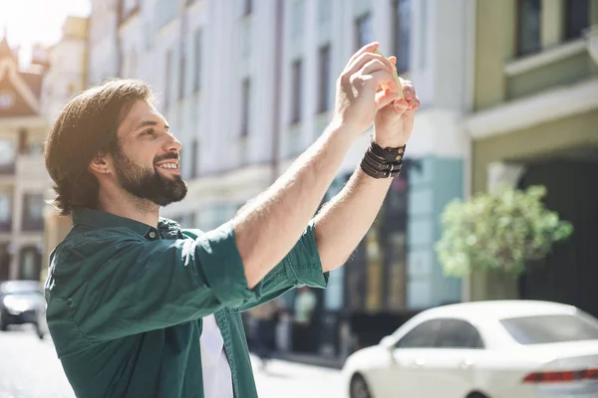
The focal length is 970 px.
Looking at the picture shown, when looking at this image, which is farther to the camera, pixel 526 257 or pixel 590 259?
pixel 590 259

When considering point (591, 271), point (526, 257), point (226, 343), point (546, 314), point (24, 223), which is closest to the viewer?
point (226, 343)

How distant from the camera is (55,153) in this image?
219 centimetres

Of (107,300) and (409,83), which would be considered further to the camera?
(409,83)

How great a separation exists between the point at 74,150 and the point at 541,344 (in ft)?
22.0

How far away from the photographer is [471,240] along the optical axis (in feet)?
46.9

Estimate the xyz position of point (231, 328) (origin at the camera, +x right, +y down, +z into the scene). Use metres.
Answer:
(-0.16, 0.30, 2.23)

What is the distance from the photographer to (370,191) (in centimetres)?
230

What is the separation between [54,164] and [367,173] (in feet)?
2.39

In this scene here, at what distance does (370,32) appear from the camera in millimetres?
20750

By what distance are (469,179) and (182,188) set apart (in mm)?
16260

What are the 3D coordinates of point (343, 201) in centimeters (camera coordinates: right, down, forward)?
(11, 1, 233)

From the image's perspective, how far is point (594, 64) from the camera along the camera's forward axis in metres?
14.5

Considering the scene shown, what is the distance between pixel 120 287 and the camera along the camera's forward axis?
5.92 ft

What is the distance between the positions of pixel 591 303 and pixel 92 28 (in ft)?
111

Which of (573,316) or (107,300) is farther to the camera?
(573,316)

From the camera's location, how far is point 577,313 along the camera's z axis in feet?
29.3

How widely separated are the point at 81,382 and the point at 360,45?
19.7m

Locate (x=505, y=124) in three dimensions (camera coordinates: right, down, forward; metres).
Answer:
(3.60, -1.29, 16.81)

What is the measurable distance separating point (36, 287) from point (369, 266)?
18251 mm

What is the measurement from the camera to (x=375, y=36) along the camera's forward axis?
20297 millimetres

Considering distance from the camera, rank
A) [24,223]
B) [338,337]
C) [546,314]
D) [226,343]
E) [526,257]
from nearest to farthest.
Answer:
1. [226,343]
2. [546,314]
3. [526,257]
4. [338,337]
5. [24,223]

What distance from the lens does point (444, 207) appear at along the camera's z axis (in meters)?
18.1
